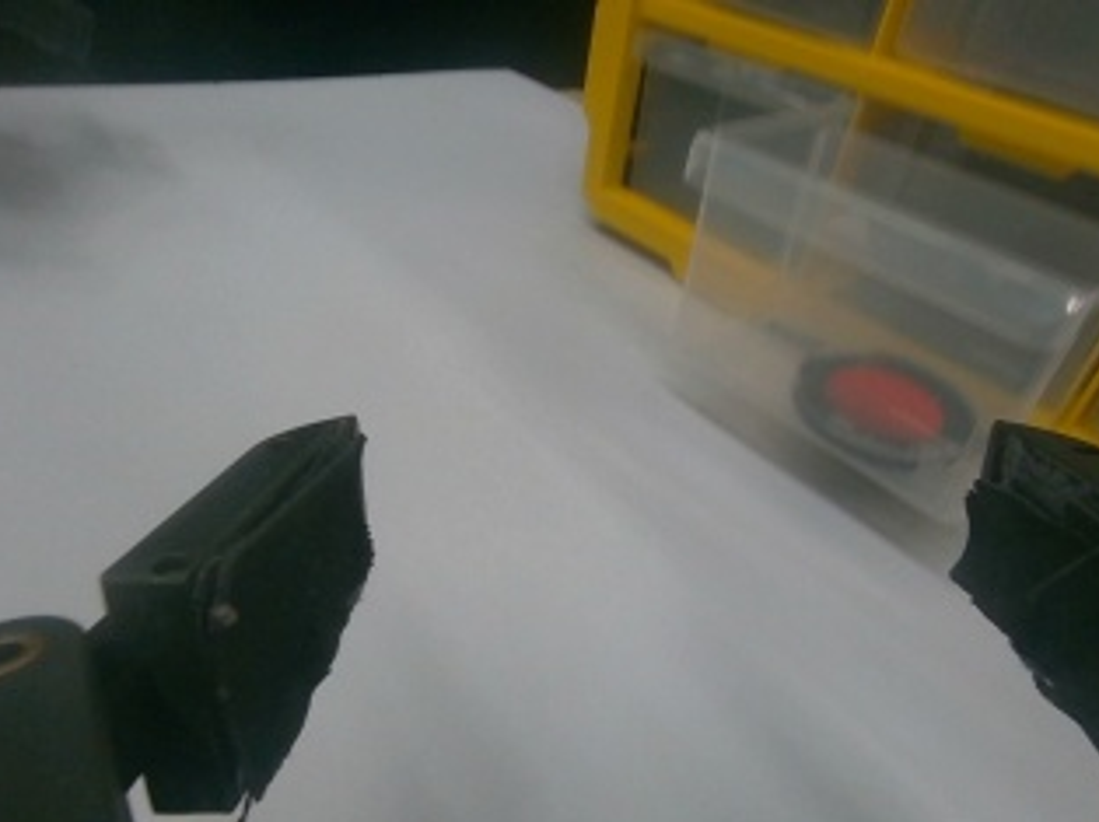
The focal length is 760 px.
Suppose the organiser at 908,271 gets the label 'smaller item' and the red disc gets 'larger item'. Is that labeling mistaken?
Yes.
To look directly at the organiser at 908,271, should a person sharing the camera's viewpoint turn right or left?
Right.
Which one is the better candidate to cover up the other by being placed over it, the red disc or the organiser at 908,271?
The organiser.
